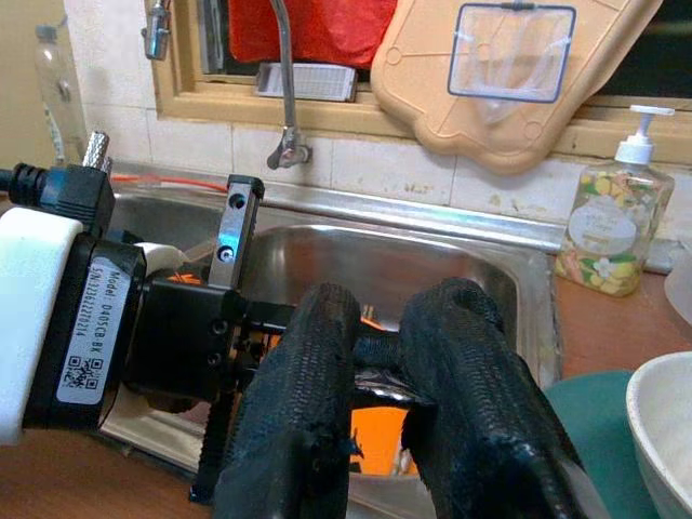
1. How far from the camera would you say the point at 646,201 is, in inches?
about 16.4 in
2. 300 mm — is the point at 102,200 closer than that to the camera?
yes
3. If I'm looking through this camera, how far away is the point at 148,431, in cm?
about 24.8 cm
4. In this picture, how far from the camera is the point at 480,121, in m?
about 0.563 m
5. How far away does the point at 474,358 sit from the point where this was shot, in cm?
about 6.7 cm
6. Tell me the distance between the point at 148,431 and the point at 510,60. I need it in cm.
about 51.7 cm
